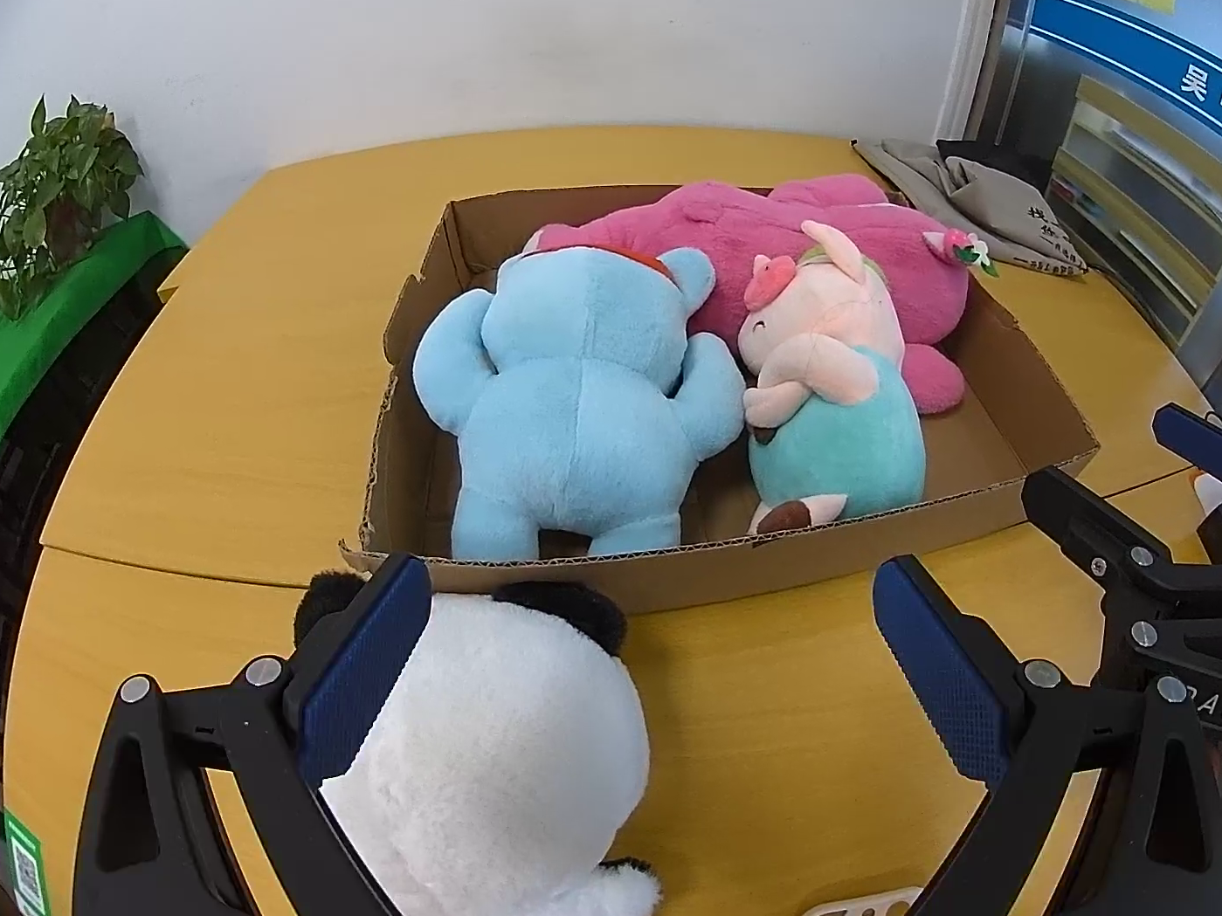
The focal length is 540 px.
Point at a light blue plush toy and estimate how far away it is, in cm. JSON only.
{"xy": [574, 387], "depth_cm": 26.5}
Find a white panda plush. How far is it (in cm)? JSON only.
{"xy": [492, 785], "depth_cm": 12.3}
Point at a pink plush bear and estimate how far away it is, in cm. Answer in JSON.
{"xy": [735, 225], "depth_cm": 35.7}
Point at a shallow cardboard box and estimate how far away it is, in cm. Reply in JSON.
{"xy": [1016, 423], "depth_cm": 35.7}
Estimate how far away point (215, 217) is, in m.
0.791
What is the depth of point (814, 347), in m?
0.273
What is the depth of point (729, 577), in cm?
25.7
